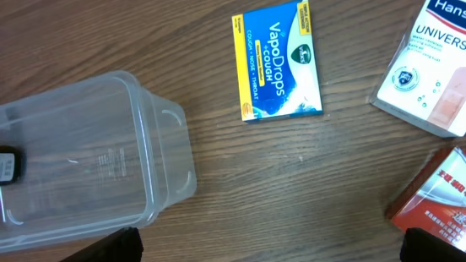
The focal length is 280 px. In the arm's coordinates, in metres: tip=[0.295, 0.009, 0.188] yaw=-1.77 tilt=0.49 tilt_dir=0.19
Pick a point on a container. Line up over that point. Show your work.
Container: pixel (96, 132)
Spot straight below the gripper: (305, 180)
Error right in the image ≈ -0.264 m
Error up in the image ≈ 0.052 m
Image right, in the arm's axes = (cos(yaw), sin(yaw)) = (cos(-1.77), sin(-1.77)) = (-0.198, -0.980)
Image up, in the arm's axes = (-sin(yaw), cos(yaw)) = (0.980, -0.198)
Move = error right × image right + error up × image up = -0.264 × (-0.198, -0.980) + 0.052 × (0.980, -0.198) = (0.103, 0.248) m
Goal = tip + move = (0.295, 0.009) + (0.103, 0.248) = (0.398, 0.257) m
Length of the move = √(0.103² + 0.248²) = 0.269 m
Lined up before moving (within 0.02 m)? 0.269 ≥ 0.02, so no
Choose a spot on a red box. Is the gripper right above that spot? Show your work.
Red box: pixel (458, 202)
Spot straight below the gripper: (305, 180)
Error right in the image ≈ 0.131 m
Error up in the image ≈ -0.011 m
Image right, in the arm's axes = (cos(yaw), sin(yaw)) = (cos(-1.77), sin(-1.77)) = (-0.198, -0.980)
Image up, in the arm's axes = (-sin(yaw), cos(yaw)) = (0.980, -0.198)
Move = error right × image right + error up × image up = 0.131 × (-0.198, -0.980) + (-0.011) × (0.980, -0.198) = (-0.037, -0.126) m
Goal = tip + move = (0.295, 0.009) + (-0.037, -0.126) = (0.258, -0.117) m
Length of the move = √((-0.037)² + (-0.126)²) = 0.131 m
Lined up (within 0.02 m)? 0.131 ≥ 0.02, so no
